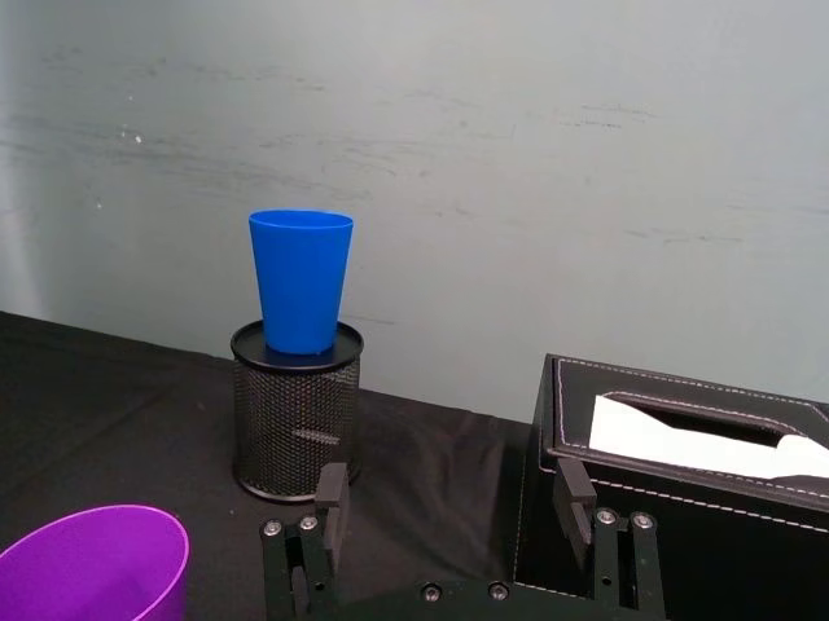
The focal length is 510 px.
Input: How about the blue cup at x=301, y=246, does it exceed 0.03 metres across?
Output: Yes
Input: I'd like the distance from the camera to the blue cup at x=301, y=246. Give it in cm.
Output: 28.4 centimetres
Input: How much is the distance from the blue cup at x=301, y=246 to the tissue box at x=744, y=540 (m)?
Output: 0.260 metres
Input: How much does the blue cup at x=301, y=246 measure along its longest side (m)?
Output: 0.094 metres
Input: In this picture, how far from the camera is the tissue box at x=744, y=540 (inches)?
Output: 9.0 inches
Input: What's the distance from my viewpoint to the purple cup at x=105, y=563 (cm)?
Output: 20.5 centimetres
